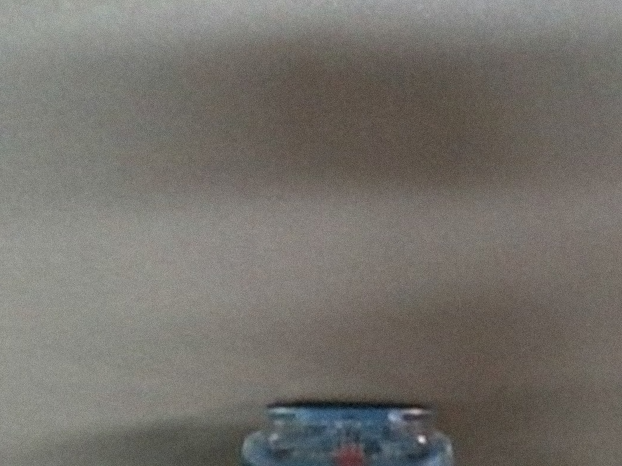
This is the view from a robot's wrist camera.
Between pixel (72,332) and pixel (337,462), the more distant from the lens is pixel (72,332).
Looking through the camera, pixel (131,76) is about 0.172 meters away.
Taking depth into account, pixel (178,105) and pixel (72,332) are 0.051 meters apart.
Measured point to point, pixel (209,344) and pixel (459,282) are 0.051 meters apart.
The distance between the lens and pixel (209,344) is 0.184 meters.
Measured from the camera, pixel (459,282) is 0.175 meters away.
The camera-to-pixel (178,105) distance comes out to 0.172 meters.
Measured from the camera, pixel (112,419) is 0.190 meters away.
